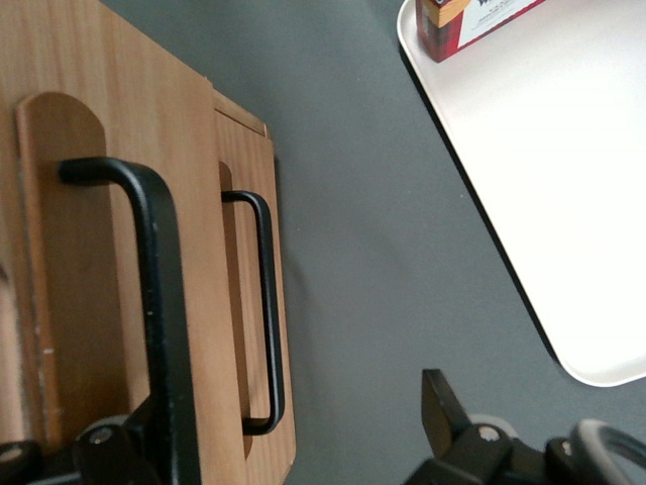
Prompt: The bottom drawer seen at (247, 302) is how far from the camera? (in mm) Answer in JSON.
Response: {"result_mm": 295}

Prompt: Is the cream tray seen at (524, 171) less than 700 mm from the gripper's fingertips? Answer in JSON.
Response: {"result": true}

Prompt: in gripper frame, up/down to the red box seen at (470, 15)? (in mm) Answer in JSON. Positive means down.
Response: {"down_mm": -204}

